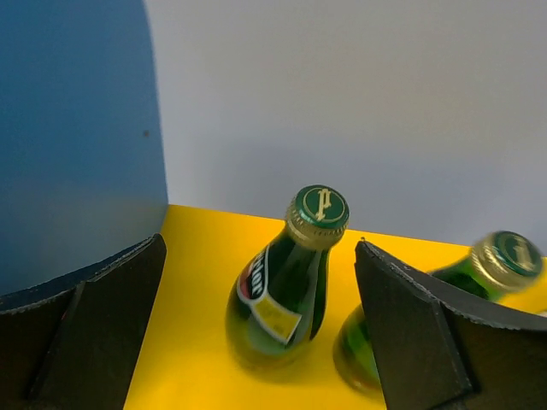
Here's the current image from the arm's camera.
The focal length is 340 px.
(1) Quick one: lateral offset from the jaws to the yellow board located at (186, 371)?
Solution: 63 millimetres to the left.
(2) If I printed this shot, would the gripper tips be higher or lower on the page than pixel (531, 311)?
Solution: Higher.
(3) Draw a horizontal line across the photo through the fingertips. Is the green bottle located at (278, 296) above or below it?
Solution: Below.
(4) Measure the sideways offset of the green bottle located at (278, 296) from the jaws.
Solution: 9 millimetres to the right.
